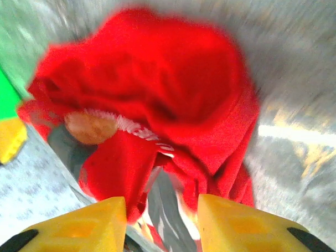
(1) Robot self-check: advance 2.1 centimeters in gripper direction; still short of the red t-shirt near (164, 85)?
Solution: Yes
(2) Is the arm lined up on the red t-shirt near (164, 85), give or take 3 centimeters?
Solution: No
